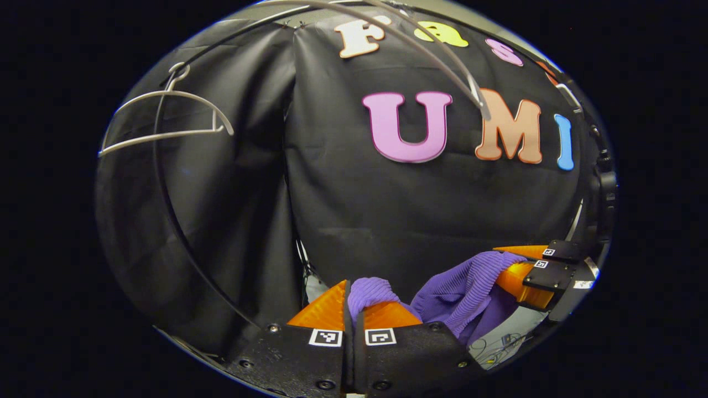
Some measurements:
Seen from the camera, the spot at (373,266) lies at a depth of 657 millimeters.
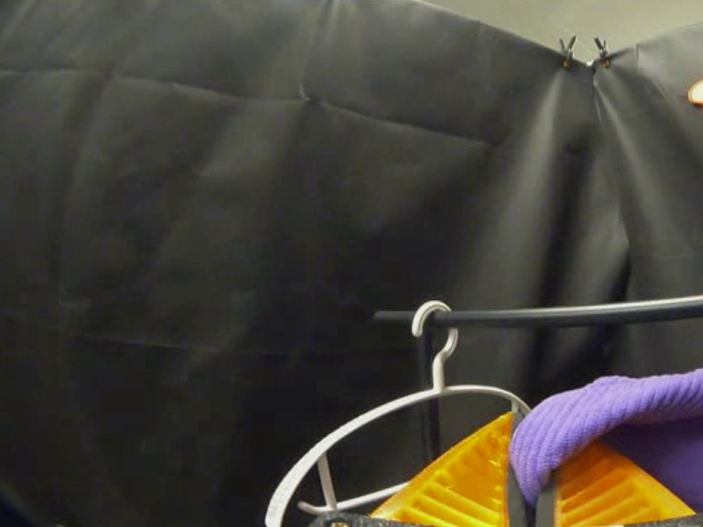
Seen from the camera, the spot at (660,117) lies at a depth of 677 millimeters.
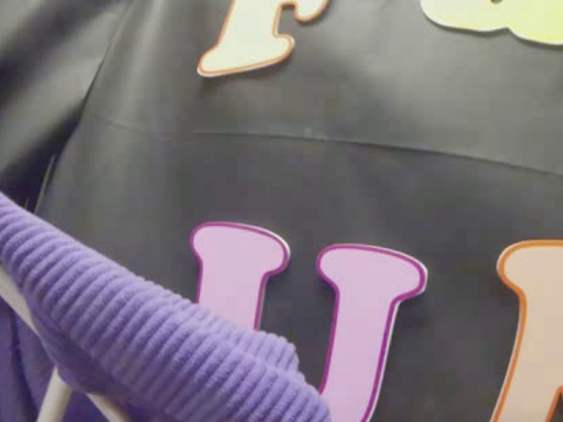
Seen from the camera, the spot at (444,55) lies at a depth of 507 millimeters.
